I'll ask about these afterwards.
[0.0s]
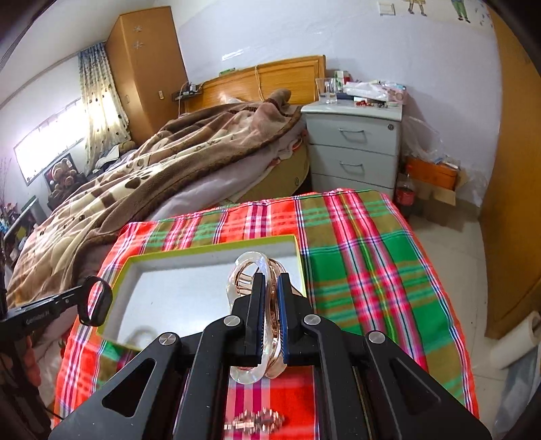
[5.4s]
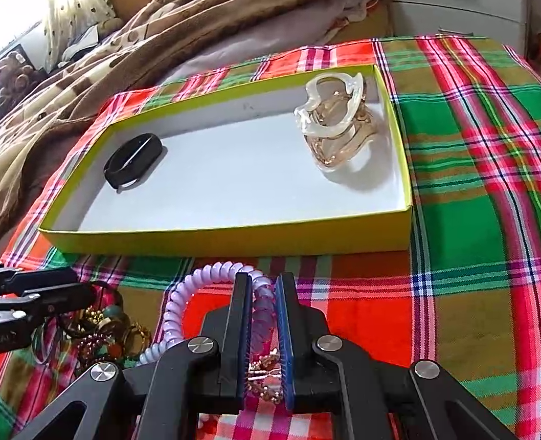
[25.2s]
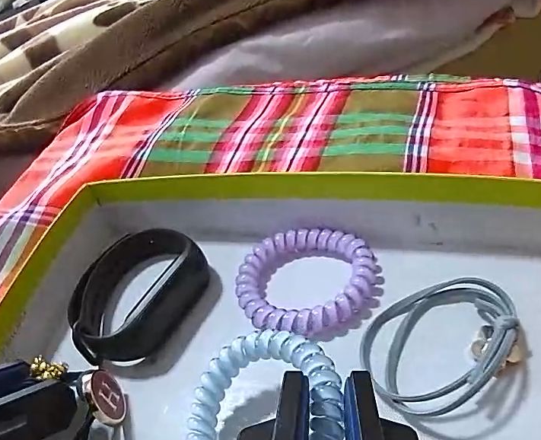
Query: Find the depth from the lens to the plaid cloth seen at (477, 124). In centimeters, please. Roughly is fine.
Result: ~22 centimeters
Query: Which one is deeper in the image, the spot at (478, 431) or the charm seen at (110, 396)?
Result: the charm seen at (110, 396)
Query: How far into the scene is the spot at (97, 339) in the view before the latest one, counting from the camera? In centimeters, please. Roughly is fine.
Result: ~16 centimeters
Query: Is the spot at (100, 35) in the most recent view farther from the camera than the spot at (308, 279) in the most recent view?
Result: yes
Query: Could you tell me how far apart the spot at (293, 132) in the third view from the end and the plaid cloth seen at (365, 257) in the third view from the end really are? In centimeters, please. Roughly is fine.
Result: ~73 centimeters
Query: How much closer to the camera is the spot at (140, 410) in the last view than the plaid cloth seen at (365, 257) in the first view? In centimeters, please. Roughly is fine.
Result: 9 centimeters
